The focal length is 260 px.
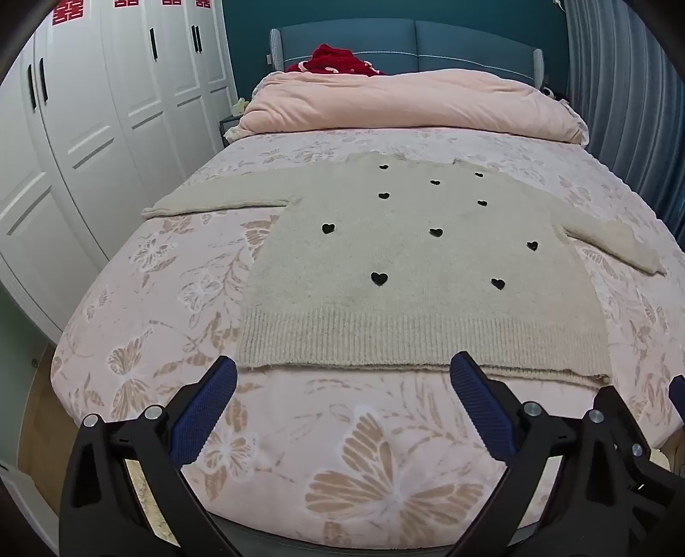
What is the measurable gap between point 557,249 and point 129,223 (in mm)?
1532

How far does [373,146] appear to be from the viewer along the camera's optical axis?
695 mm

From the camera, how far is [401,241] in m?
0.369

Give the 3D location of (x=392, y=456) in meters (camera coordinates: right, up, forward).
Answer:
(0.043, -0.150, 0.184)

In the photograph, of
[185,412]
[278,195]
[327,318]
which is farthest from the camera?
[278,195]

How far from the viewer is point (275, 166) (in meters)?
0.634

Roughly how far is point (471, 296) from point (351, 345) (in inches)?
6.05

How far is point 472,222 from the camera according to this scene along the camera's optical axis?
39.6 cm

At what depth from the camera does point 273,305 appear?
0.305 metres

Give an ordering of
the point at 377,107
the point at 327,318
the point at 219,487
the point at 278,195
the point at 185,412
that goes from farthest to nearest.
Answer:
the point at 377,107 → the point at 278,195 → the point at 327,318 → the point at 219,487 → the point at 185,412

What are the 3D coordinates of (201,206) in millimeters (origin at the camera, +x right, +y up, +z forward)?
(-311, 159, 508)

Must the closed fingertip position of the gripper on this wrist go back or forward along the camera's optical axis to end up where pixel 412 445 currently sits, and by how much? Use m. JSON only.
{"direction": "forward", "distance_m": 0.057}

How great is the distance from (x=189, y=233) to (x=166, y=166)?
113.4cm

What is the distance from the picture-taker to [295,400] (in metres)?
0.227

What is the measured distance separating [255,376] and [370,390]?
0.116 meters

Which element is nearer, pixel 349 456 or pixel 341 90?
pixel 349 456

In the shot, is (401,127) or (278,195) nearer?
(278,195)

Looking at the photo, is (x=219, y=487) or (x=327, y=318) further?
(x=327, y=318)

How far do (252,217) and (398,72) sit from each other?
1.593 metres

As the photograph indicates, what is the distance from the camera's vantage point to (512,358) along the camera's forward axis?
0.223 metres

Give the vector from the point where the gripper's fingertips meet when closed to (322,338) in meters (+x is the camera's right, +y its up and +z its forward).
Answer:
(-0.021, -0.028, 0.139)

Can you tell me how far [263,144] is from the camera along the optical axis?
0.795 meters

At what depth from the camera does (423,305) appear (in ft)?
0.933

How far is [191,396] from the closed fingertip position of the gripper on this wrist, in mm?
78

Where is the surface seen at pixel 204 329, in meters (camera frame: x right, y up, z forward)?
(-0.169, -0.063, 0.288)

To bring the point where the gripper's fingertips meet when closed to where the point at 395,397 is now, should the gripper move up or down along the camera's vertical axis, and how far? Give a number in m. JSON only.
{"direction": "down", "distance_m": 0.075}

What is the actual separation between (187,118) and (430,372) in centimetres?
181.2
